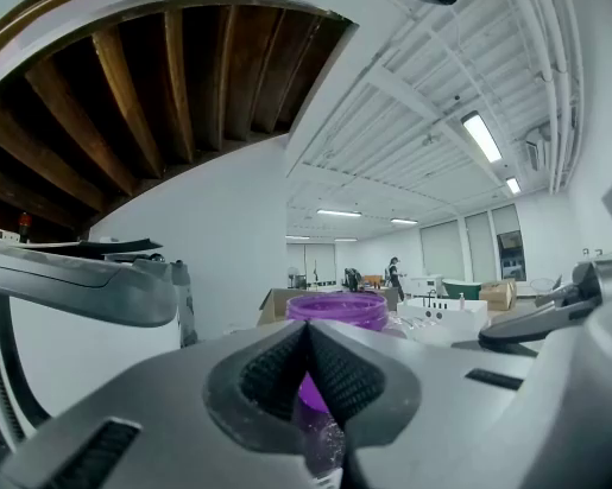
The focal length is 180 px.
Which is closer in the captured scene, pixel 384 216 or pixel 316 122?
pixel 316 122

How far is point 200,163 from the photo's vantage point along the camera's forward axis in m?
1.313

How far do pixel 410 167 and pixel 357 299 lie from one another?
3134mm

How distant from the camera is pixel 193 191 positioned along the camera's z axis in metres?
1.315

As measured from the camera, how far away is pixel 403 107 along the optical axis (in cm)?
144.7

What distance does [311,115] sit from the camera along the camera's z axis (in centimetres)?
136.7

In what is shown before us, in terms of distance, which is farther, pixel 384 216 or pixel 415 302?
pixel 384 216

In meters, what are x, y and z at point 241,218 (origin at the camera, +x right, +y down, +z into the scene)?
(-0.573, -0.226, 1.535)

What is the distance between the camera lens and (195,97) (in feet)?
2.662

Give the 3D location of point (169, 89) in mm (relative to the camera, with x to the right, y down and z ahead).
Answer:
(-691, -775, 581)

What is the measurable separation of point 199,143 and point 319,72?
115.2 cm

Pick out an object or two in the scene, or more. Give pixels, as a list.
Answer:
- bowl [336, 309]

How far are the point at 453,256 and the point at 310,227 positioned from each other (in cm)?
450.0

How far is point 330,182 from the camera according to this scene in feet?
9.631

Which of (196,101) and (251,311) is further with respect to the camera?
(251,311)

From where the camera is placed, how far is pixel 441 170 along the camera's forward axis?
258.7 centimetres

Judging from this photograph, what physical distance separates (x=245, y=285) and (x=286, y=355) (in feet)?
5.135

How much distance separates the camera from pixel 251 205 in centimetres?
158.5
